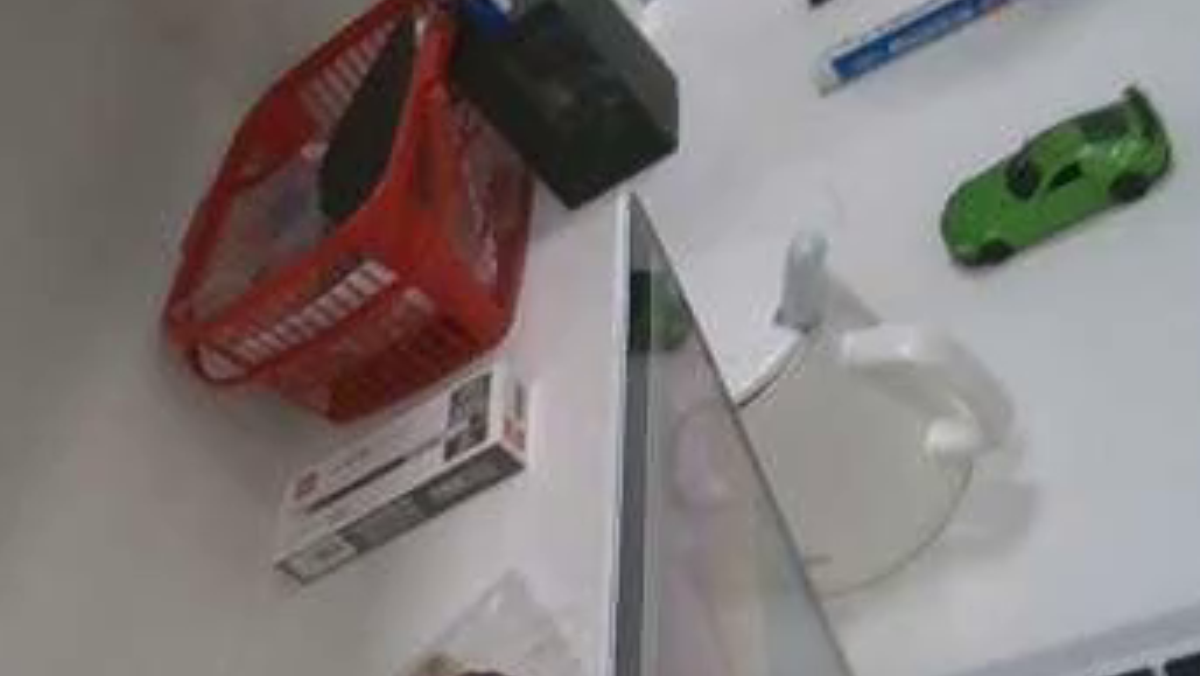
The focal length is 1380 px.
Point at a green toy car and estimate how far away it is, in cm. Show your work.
Position in the image: (1100, 159)
Edge pixels: (1033, 140), (1073, 222)
Size in the image = √((1073 - 1033)² + (222 - 140)²) = 91 px
Physical size ≈ 3.3 cm
Depth = focal length · physical size / size in the image = 1380 · 3.3 / 91 = 50.0 cm
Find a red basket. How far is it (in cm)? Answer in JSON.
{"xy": [379, 306], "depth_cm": 68.3}
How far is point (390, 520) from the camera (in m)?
0.666
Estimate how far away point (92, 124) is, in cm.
78.8
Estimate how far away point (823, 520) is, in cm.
43.8
